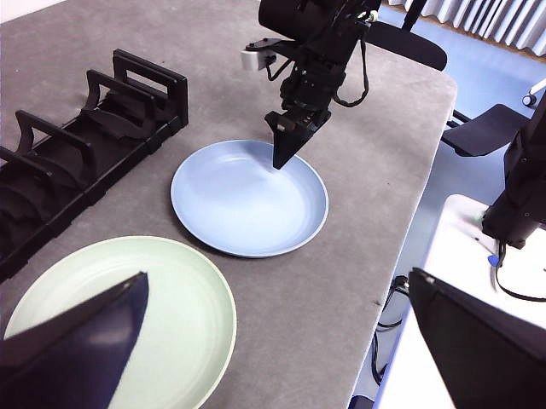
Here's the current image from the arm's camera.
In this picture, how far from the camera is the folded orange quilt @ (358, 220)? no folded orange quilt visible
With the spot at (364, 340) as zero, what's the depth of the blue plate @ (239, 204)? 97 millimetres
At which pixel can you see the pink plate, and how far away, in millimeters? not visible
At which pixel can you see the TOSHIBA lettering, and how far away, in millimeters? no TOSHIBA lettering in this image
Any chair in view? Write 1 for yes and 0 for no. 1
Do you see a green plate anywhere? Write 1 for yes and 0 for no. 1
